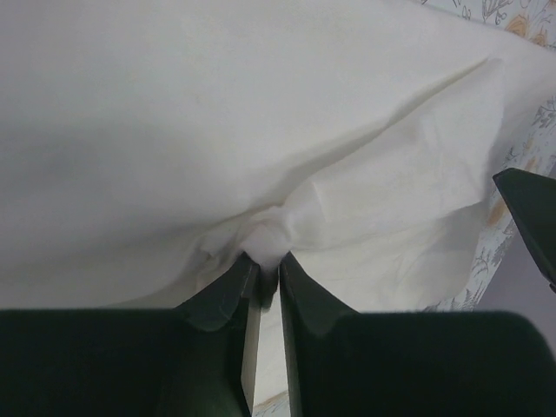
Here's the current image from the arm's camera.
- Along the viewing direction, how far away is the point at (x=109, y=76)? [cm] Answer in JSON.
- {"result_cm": 9.2}
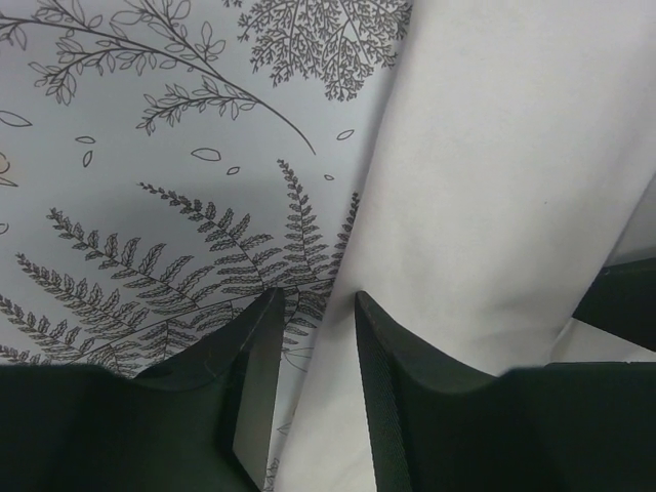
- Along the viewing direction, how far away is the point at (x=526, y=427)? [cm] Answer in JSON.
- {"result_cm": 3.1}
